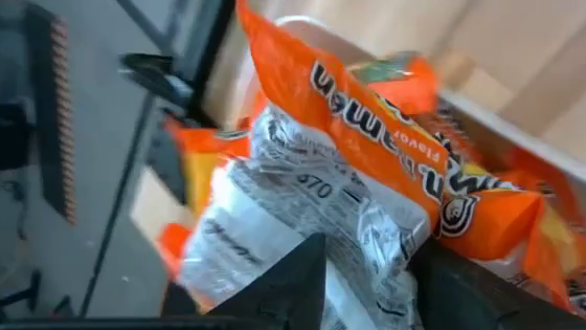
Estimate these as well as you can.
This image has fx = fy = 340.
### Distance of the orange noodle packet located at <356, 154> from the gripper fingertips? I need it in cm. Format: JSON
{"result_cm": 3.3}

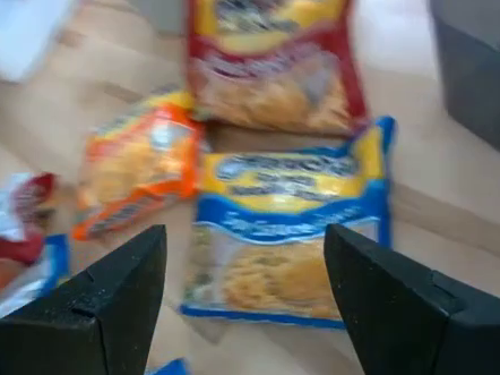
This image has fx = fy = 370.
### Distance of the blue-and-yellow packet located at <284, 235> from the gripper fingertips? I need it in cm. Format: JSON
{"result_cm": 8.7}

